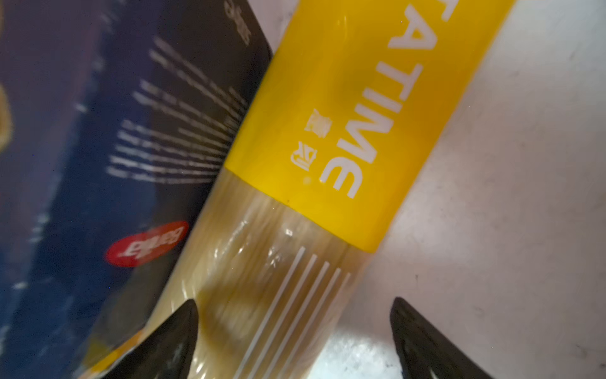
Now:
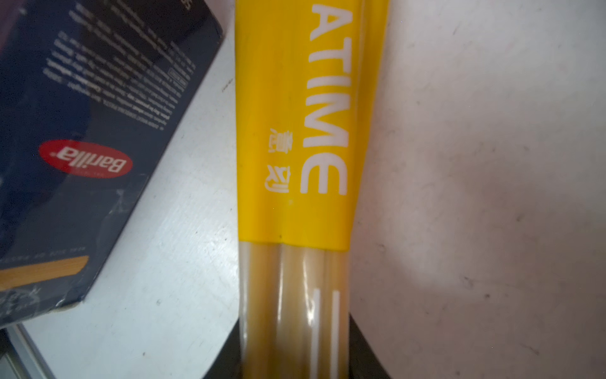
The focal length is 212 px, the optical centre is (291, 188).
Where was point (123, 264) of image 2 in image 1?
hidden
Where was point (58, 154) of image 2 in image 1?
[125, 253]
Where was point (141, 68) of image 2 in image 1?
[202, 129]
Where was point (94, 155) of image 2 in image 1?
[157, 238]
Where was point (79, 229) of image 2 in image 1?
[142, 308]
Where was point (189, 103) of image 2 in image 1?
hidden
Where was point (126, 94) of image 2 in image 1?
[187, 162]
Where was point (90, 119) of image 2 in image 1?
[155, 204]
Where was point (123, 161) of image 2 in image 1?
[181, 228]
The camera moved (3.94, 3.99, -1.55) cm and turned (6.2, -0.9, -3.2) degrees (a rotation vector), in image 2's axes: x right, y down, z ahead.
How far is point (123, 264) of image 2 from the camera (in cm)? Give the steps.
In image 1: hidden, so can't triangulate
Depth by eye ≈ 13.7 cm
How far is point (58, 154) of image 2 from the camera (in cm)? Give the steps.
In image 1: (125, 253)
Lens distortion: small
Corrected for the turn = (125, 253) rotated by (-6.2, 0.9, 3.2) degrees = (120, 268)
Disparity in y = 268 - 154 = 114 px
Pixels from centre = 268 - 188 = 80 px
Depth = (focal length * move down - pixels from centre * move ahead) / disparity = (212 * 3.99 - 80 * (-1.55)) / 114 = (845.88 - (-124)) / 114 = 969.88 / 114 = 8.5 cm
